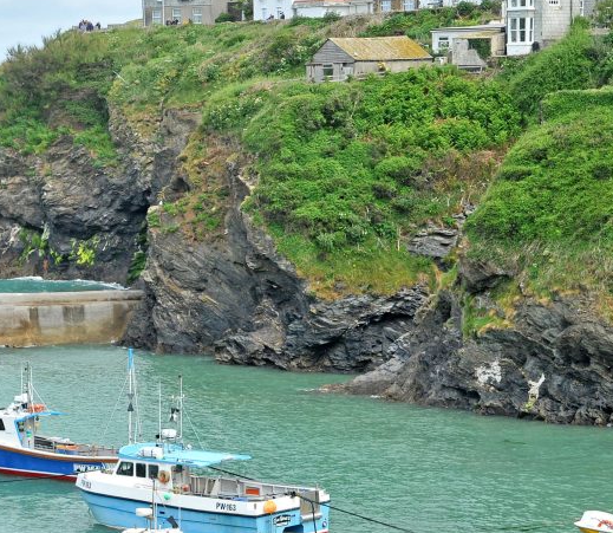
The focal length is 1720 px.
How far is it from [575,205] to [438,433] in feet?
42.5

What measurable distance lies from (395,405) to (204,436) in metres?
10.8

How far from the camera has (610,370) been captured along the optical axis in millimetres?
71620

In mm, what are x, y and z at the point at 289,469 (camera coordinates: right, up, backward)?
(-619, -7562, -64173)

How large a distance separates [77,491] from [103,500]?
630 cm

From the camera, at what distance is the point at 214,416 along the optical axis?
7357cm

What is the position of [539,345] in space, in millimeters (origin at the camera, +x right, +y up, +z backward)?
(9761, -3323, -72917)

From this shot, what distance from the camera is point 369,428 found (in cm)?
7152

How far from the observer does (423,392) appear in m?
76.7

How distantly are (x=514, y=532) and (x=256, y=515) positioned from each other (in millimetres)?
8509

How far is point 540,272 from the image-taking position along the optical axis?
74.1 meters

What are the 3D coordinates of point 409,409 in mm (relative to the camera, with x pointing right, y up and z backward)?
(4468, -6228, -75367)

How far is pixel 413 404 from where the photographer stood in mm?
76318

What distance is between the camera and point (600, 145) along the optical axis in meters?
80.4

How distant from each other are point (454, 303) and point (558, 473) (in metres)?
14.8

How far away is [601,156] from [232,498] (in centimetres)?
3009

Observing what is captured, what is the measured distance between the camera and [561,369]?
72656 millimetres

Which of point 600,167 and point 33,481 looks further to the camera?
point 600,167

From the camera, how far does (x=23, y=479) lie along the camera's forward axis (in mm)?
66166

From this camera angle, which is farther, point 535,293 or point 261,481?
point 535,293

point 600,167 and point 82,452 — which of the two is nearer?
point 82,452
